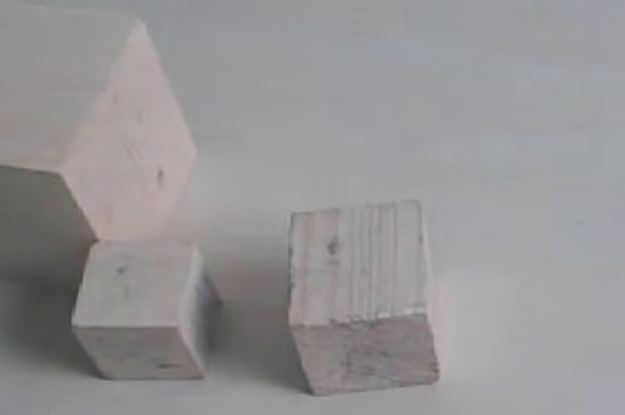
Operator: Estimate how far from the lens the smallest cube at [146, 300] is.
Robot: 0.413 m
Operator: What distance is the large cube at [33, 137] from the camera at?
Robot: 0.406 m
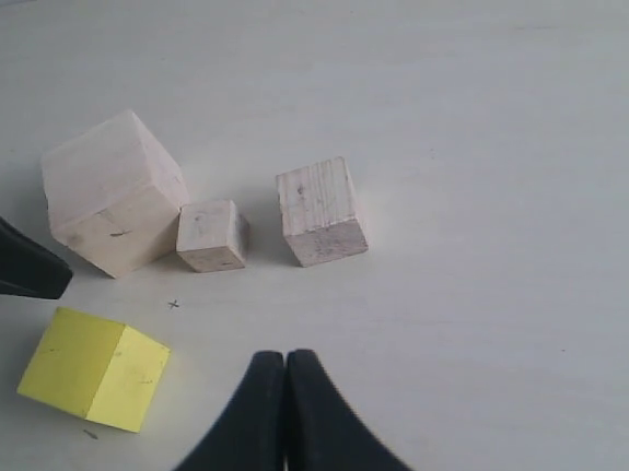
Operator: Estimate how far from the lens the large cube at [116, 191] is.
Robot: 0.372 m
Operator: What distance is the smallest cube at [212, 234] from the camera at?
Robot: 0.379 m
